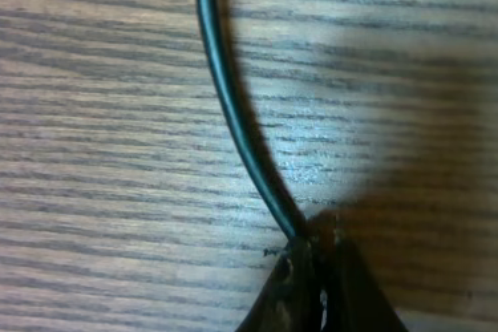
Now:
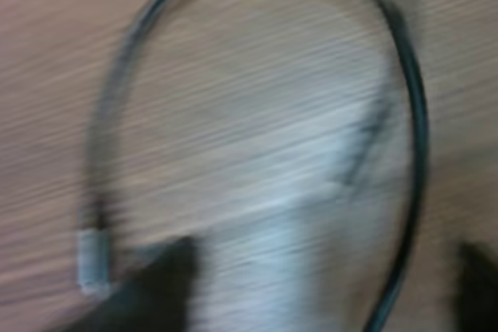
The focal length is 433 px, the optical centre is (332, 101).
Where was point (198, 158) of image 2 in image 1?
out of view
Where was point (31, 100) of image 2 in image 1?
out of view
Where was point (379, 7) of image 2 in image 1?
out of view
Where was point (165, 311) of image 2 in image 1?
on the gripper
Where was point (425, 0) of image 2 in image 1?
out of view
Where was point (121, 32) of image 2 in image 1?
out of view
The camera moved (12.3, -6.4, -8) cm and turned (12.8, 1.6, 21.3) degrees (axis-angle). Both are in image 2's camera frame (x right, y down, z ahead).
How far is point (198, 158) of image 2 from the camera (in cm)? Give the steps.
Same point in image 1: out of view, so can't triangulate
Depth ≈ 18.3 cm
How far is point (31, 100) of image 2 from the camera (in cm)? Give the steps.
Same point in image 1: out of view, so can't triangulate
Depth ≈ 19.6 cm
